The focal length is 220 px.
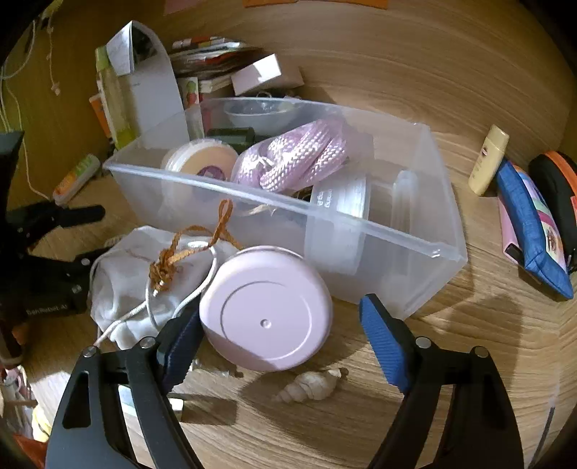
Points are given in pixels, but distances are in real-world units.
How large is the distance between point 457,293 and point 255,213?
0.549 feet

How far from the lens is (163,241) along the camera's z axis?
0.471 feet

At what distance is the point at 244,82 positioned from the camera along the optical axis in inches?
9.09

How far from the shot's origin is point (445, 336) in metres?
0.116

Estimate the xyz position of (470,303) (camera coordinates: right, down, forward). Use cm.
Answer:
(15.1, 5.3, 12.9)

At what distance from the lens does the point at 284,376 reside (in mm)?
110

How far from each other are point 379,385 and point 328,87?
344 millimetres

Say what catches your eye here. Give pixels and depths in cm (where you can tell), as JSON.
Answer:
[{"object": "blue pouch", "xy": [534, 231]}, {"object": "pink round tin", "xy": [267, 314], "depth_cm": 8.5}, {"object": "seashell", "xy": [310, 388], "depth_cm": 9.6}, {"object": "clear plastic bin", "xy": [444, 253]}]

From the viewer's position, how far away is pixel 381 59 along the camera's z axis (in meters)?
0.199

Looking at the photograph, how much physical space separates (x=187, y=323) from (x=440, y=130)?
353mm

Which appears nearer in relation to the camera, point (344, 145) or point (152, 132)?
point (344, 145)

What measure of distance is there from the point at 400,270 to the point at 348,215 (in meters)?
0.036

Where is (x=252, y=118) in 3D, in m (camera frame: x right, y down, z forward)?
(-0.039, -0.143, 0.234)

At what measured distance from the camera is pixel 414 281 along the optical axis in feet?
0.302

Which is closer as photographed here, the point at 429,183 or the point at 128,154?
the point at 429,183

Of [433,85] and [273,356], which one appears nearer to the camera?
[273,356]

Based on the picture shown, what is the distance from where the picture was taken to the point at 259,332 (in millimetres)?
85

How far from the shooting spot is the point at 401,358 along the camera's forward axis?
63mm
